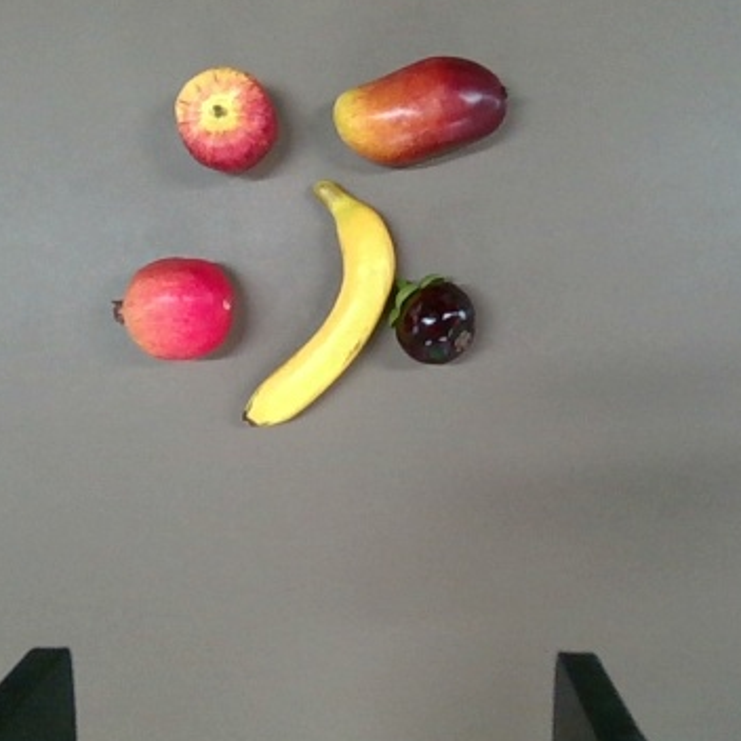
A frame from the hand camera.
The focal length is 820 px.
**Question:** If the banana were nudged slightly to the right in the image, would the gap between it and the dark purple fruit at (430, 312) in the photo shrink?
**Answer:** yes

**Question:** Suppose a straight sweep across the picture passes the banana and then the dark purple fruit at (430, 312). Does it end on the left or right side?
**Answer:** right

